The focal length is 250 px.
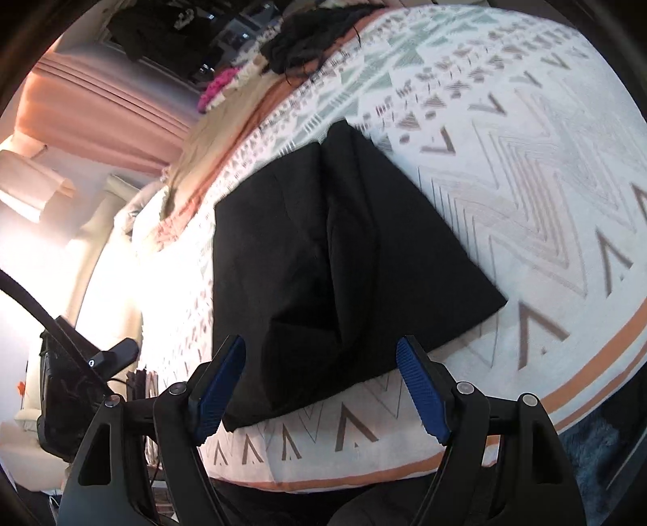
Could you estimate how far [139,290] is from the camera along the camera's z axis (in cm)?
118.9

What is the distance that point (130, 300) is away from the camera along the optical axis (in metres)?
1.118

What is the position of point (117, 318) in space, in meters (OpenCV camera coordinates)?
(-1.068, 0.229, 1.002)

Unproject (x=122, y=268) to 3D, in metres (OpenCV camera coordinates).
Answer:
(-1.181, -0.040, 1.179)

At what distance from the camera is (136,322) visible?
3.534 feet

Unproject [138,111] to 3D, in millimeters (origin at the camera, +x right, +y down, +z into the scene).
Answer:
(-1181, -1072, 1058)

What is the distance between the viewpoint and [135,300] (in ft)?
3.732

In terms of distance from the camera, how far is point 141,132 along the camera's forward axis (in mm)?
1185

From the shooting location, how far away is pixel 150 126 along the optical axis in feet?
3.859

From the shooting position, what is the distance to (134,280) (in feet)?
3.927

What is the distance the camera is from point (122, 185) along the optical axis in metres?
1.421

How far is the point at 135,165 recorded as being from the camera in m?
1.363

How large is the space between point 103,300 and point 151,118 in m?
1.180
